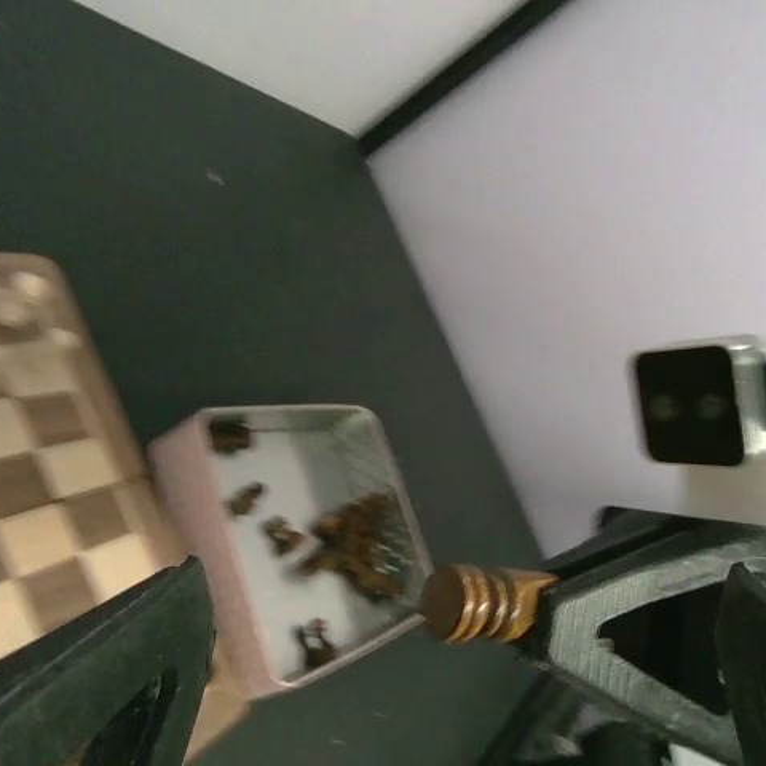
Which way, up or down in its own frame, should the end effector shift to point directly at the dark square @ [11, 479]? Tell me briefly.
Go down.
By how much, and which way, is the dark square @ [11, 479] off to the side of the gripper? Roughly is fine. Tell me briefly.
9 inches to the left, roughly.
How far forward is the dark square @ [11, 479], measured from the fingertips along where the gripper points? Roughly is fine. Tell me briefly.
7 inches from the fingertips.
